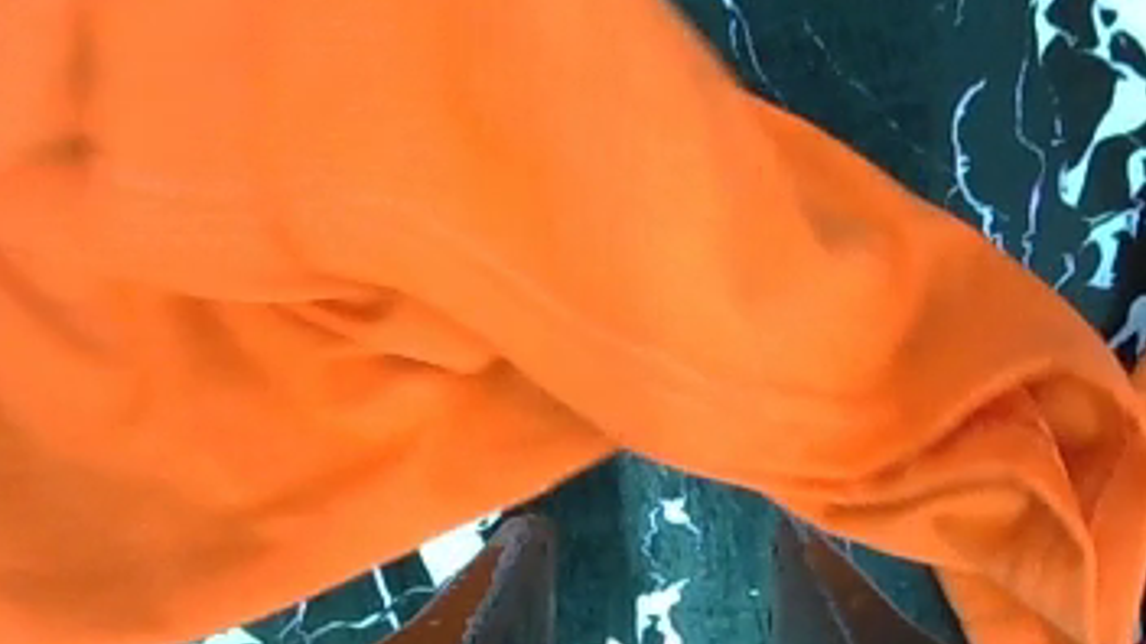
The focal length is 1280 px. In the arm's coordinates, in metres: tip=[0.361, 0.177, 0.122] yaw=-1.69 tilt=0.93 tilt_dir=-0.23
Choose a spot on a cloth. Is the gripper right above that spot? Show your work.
Cloth: pixel (170, 180)
Going straight down, the gripper lands at: (582, 512)
Offset right in the image ~ -0.076 m
Offset up in the image ~ 0.061 m
Image right, in the arm's axes = (cos(yaw), sin(yaw)) = (cos(-1.69), sin(-1.69)) = (-0.119, -0.993)
Image up, in the arm's axes = (-sin(yaw), cos(yaw)) = (0.993, -0.119)
Move = offset right * image right + offset up * image up = -0.076 * (-0.119, -0.993) + 0.061 * (0.993, -0.119) = (0.070, 0.068) m
New position = tip + move = (0.361, 0.177) + (0.070, 0.068) = (0.431, 0.245) m
Length of the move = sqrt(0.070**2 + 0.068**2) = 0.098 m
Lined up (within 0.02 m)? 0.098 >= 0.02, so no
